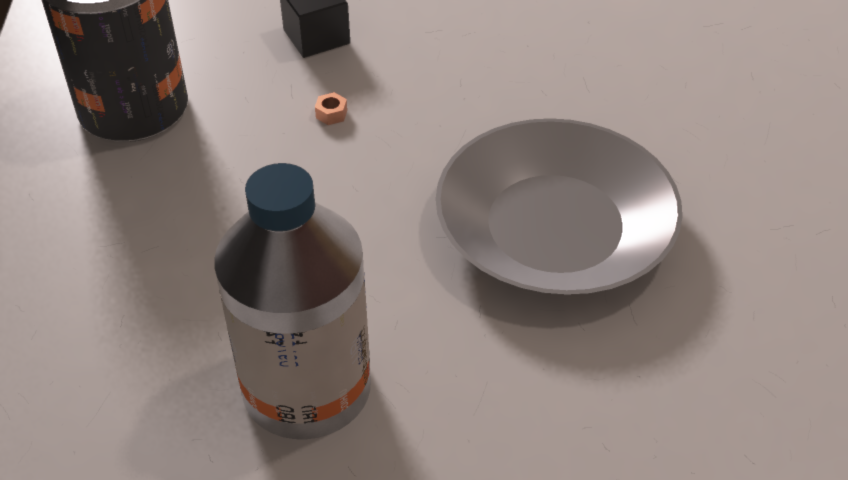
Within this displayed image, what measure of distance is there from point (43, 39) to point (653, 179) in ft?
1.466

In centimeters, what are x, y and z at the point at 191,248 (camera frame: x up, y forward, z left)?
(-0.5, 67.1, 13.9)

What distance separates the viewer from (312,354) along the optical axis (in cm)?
52.9

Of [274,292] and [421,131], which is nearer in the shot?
[274,292]

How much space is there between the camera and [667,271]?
0.658 metres

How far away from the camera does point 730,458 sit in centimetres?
57.2

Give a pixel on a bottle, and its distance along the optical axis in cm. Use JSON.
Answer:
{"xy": [295, 307], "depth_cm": 50.4}

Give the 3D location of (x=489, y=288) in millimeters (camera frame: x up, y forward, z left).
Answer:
(-28, 649, -38)

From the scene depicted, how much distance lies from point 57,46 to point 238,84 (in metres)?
0.129

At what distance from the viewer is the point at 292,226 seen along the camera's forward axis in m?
0.492

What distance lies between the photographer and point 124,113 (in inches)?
28.03

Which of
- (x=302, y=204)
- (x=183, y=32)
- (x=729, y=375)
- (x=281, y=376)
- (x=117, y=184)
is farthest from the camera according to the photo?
(x=183, y=32)

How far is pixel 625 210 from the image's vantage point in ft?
2.242

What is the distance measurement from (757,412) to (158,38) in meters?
0.415

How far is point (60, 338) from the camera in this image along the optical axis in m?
0.626

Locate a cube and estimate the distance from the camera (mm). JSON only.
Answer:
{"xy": [316, 24], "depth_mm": 777}

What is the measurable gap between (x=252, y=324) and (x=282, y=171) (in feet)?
0.239

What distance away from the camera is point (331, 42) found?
0.794 metres

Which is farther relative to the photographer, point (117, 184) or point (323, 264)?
point (117, 184)
